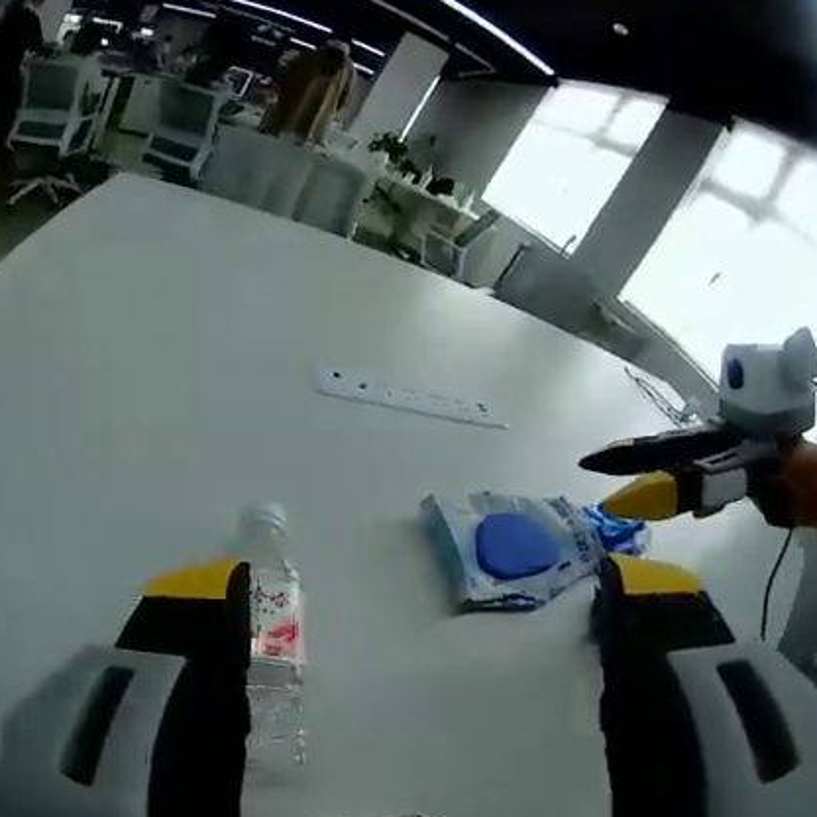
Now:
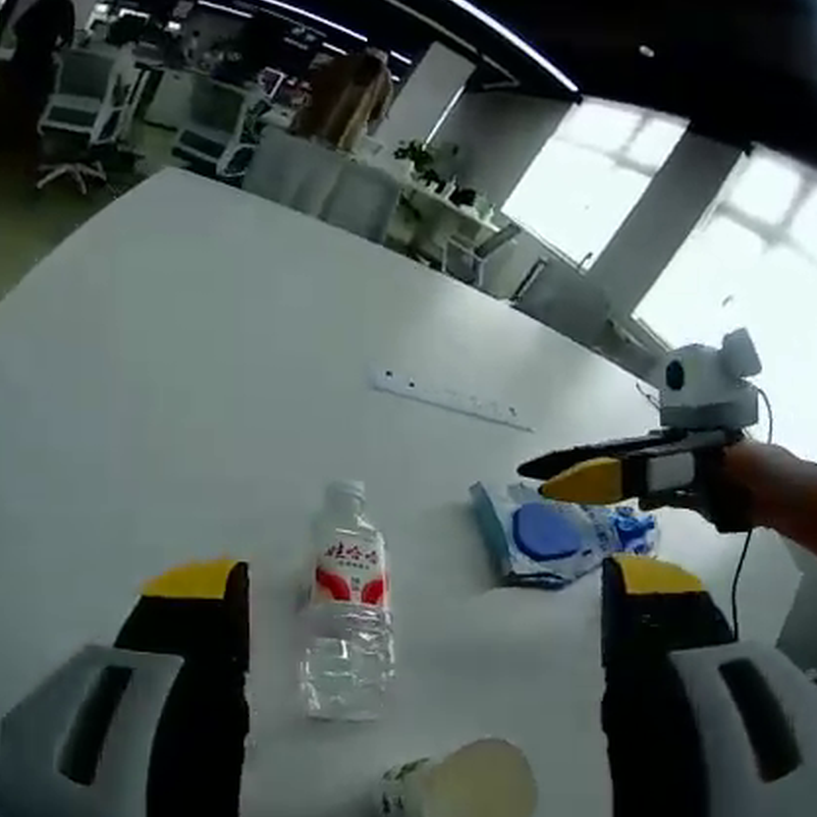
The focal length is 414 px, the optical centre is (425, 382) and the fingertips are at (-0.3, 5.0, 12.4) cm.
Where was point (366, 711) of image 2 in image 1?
[282, 765]
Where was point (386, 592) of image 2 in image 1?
[299, 639]
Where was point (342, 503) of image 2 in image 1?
[259, 532]
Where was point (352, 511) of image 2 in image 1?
[270, 542]
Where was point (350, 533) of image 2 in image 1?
[260, 571]
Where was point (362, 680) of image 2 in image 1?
[275, 734]
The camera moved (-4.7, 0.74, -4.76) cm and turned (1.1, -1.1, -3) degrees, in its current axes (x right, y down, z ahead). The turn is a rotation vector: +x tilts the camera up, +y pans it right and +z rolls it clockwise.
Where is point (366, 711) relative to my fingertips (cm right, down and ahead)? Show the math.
Same point in image 1: (282, 765)
Lens distortion: too large to triangulate
Estimated depth ≈ 19.2 cm
Right of the camera ≈ -3.6 cm
Down from the camera ≈ 20.2 cm
Offset = (right, down, depth) - fingertips = (-3.6, 20.2, 19.2) - (-0.3, 5.0, 12.4) = (-3.3, 15.2, 6.8) cm
If I closed now, would that point be between the fingertips? no
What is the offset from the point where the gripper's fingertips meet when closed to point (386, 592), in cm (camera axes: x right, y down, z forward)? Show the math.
Same point in image 1: (299, 639)
Lens distortion: too large to triangulate
Estimated depth ≈ 23.0 cm
Right of the camera ≈ -2.4 cm
Down from the camera ≈ 12.9 cm
Offset = (right, down, depth) - fingertips = (-2.4, 12.9, 23.0) - (-0.3, 5.0, 12.4) = (-2.1, 7.9, 10.6) cm
If I closed now, would that point be between the fingertips? no
